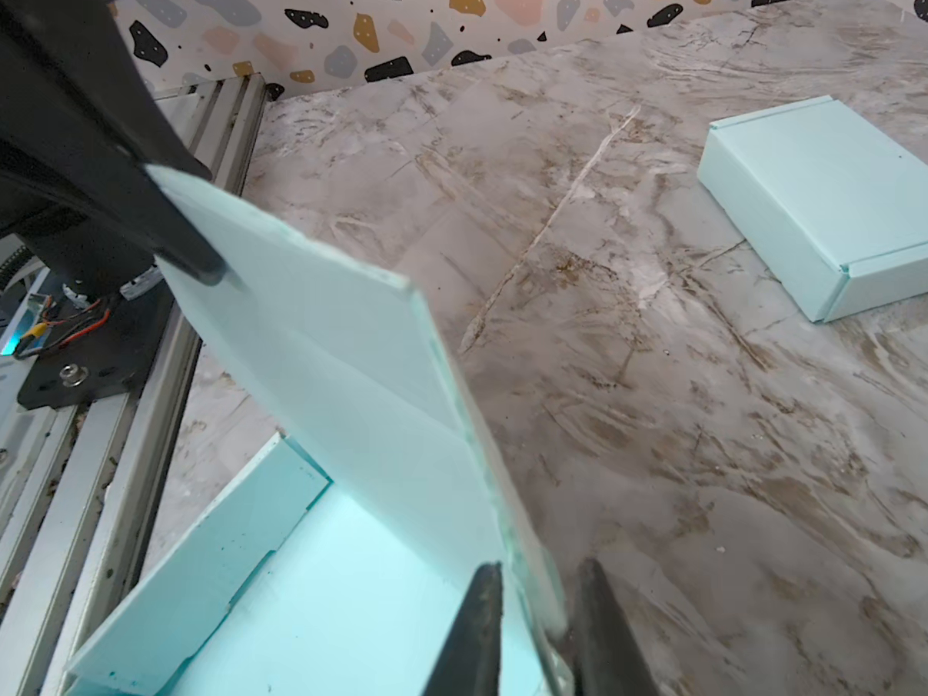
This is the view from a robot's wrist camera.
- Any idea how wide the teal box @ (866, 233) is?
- 15.4cm.
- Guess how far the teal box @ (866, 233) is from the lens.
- 29.3cm.
